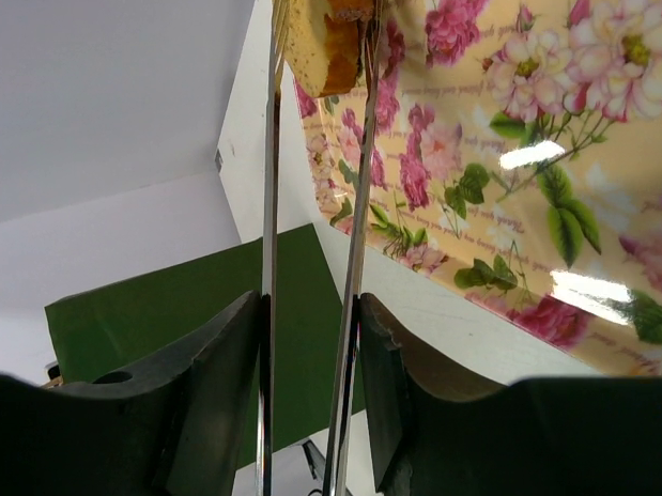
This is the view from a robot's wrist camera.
- Please report the distance between the lens and pixel (32, 66).
- 423 mm
- Is the camera more than 300 mm away from pixel (442, 189)?
- no
- How far from pixel (216, 447) is pixel (413, 374)?
- 46 mm
- Quick one: depth of pixel (413, 374)?
- 77 mm
- How far does the camera sit from pixel (612, 115)?
- 136 mm
- Work out how far pixel (216, 447) is from the camera's viewpoint.
- 89 mm
